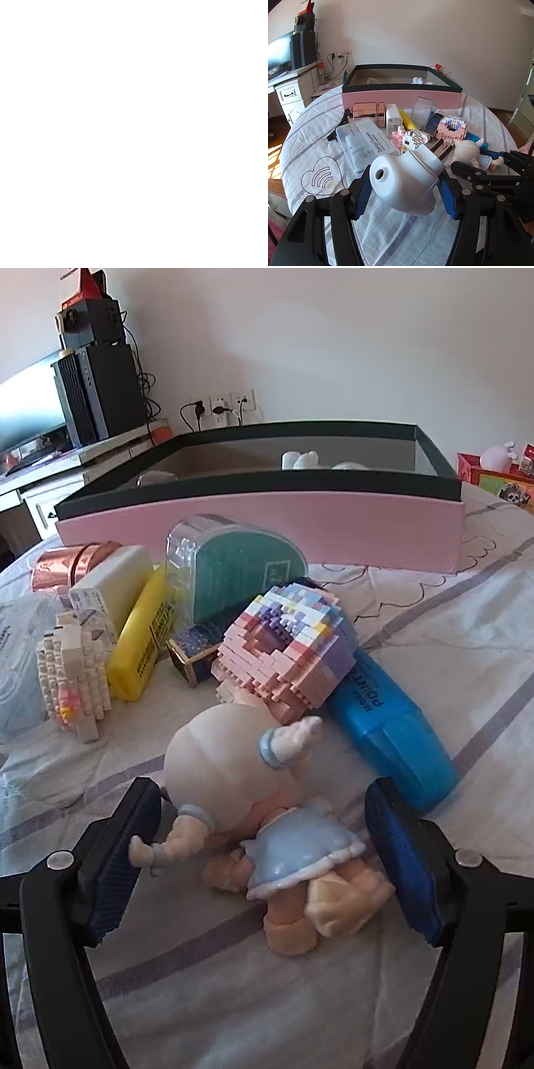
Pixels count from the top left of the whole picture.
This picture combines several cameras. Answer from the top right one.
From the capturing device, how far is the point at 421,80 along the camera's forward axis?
29.3 centimetres

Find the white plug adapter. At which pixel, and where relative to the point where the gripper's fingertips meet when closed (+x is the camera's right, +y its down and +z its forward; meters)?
(405, 181), offset (-0.001, -0.005, -0.053)

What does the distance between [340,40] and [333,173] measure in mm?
1453

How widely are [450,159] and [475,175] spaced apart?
61mm

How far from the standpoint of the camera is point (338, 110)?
25.6cm

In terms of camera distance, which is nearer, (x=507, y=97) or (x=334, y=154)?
(x=334, y=154)

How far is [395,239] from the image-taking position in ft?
0.295

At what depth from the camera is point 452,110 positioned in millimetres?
297

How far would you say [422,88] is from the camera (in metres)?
0.258

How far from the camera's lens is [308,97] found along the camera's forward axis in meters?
0.896

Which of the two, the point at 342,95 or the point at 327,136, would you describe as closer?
the point at 327,136

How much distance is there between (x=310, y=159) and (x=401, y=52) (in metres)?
1.437

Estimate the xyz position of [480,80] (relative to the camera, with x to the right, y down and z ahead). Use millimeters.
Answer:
(1269, -841, 1608)

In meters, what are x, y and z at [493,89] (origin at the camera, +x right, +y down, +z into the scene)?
(1.675, -0.801, 1.737)

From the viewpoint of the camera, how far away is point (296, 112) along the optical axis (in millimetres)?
857

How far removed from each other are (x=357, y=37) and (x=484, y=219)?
1550 millimetres

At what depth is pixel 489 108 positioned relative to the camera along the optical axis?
2014mm

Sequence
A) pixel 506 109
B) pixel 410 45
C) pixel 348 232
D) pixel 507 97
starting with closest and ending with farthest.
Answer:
pixel 348 232 < pixel 410 45 < pixel 507 97 < pixel 506 109
